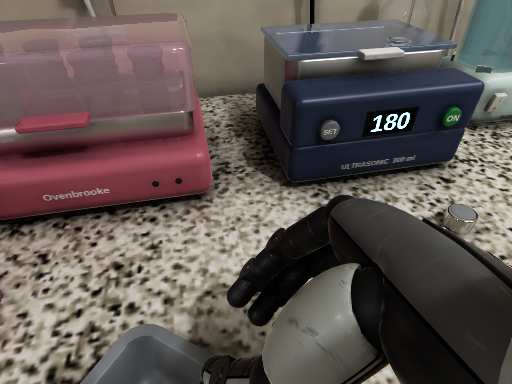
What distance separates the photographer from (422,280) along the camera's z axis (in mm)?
63

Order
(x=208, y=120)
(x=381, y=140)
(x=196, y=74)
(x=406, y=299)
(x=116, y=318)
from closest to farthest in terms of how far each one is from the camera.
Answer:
(x=406, y=299), (x=116, y=318), (x=381, y=140), (x=208, y=120), (x=196, y=74)

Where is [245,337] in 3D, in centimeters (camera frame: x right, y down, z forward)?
(-0.7, 9.3, 20.6)

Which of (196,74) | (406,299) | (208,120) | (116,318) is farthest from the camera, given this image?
(196,74)

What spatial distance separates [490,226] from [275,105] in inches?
9.28

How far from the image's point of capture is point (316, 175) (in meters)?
0.315

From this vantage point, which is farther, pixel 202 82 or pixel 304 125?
pixel 202 82

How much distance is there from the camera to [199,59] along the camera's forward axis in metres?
0.469

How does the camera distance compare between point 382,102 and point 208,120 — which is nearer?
point 382,102

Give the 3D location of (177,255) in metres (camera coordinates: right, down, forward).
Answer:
(-0.063, 0.051, 0.258)

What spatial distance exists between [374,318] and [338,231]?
32 mm

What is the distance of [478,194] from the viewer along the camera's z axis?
0.315 m

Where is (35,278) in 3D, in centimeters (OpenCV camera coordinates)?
(-16.6, 6.5, 24.2)

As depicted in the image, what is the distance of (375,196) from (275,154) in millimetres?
121

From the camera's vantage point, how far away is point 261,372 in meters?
0.089

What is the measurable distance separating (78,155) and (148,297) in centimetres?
13.6

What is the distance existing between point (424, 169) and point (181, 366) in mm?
306

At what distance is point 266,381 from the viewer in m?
0.086

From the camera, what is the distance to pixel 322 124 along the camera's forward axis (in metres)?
0.277

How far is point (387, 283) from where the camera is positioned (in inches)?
2.70

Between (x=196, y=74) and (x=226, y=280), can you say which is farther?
(x=196, y=74)

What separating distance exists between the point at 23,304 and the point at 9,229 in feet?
0.297

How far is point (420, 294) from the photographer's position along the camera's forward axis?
2.39 inches
